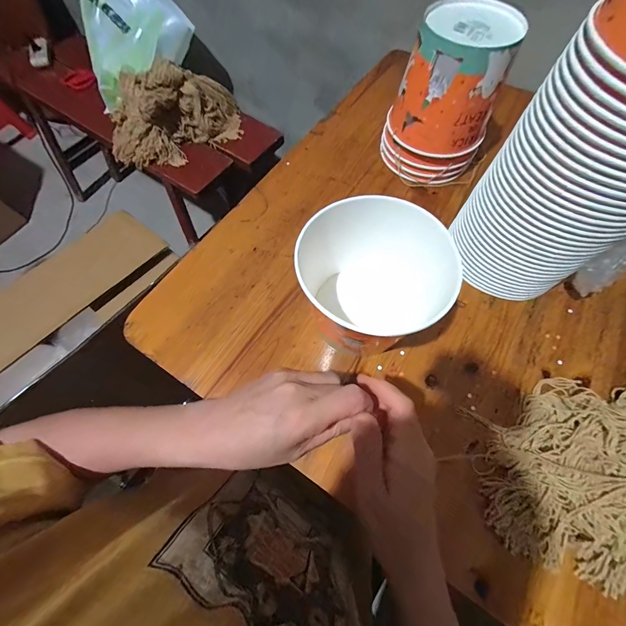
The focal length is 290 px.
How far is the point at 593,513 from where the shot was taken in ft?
0.893

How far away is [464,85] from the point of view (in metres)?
0.380

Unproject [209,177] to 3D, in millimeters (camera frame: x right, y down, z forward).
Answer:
(-289, -379, 806)

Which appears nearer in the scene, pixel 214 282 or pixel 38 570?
pixel 38 570

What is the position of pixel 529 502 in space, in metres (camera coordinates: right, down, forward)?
(0.223, 0.196, 0.298)

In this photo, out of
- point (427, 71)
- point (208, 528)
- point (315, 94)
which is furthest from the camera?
point (315, 94)

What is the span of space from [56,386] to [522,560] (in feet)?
1.968

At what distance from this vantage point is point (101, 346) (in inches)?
16.93

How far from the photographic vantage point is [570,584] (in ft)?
0.941

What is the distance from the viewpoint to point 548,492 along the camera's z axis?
0.958 feet

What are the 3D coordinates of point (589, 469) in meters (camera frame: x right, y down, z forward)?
(0.279, 0.158, 0.291)

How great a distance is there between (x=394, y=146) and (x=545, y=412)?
0.445 metres

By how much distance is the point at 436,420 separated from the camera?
13.81 inches

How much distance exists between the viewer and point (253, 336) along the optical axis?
40.0cm

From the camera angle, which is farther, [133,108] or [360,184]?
[133,108]

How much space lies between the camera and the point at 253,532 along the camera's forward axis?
262mm

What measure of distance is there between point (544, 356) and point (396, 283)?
229 millimetres

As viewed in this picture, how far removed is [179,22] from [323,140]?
0.611m

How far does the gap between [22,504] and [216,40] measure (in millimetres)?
1153

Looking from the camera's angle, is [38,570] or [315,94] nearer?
[38,570]

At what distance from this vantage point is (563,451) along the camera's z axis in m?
0.299

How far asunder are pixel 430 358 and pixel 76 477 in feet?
1.272

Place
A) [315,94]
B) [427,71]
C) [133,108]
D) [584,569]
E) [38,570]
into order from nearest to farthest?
[38,570] < [584,569] < [427,71] < [133,108] < [315,94]
